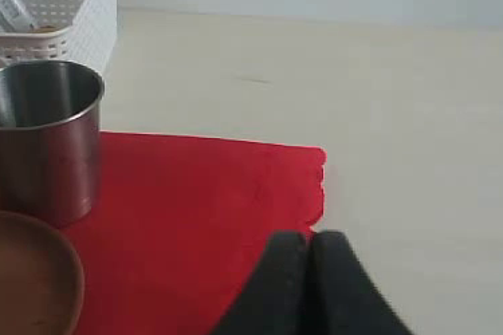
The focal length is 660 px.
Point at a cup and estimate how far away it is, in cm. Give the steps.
Location: (32, 111)
Endpoints: (26, 213), (33, 62)
Apparent size = sqrt((33 - 26)^2 + (213 - 62)^2) = 151 px
Actual size ≈ 9.3 cm
Depth = focal length * actual size / apparent size = 660 * 9.3 / 151 = 40.6 cm
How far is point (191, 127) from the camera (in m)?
0.515
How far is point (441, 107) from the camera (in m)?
0.558
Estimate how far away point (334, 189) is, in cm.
45.6
